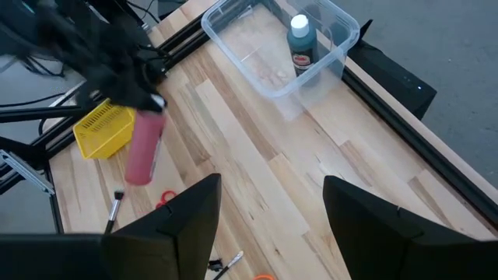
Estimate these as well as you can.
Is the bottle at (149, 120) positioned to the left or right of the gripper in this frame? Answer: Left
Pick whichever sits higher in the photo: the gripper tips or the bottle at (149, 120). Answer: The bottle at (149, 120)
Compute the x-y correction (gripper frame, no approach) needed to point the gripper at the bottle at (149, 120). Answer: 171 mm left; 54 mm down
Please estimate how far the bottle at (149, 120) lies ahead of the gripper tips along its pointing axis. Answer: 293 mm
